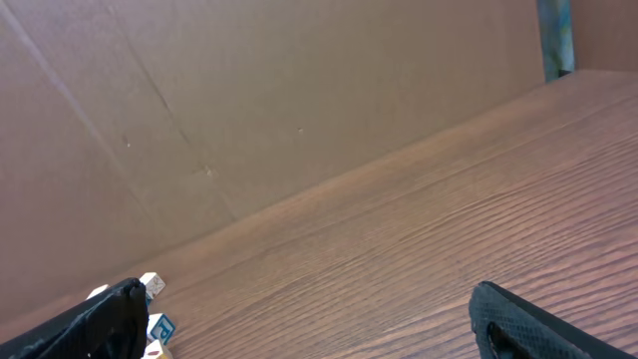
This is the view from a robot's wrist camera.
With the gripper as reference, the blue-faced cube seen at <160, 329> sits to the left.
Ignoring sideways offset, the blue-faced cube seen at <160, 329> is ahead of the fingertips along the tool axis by 215 millimetres.
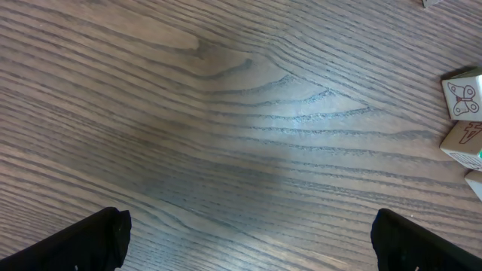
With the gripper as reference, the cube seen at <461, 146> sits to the right.
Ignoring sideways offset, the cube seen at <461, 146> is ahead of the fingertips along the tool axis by 77 millimetres.
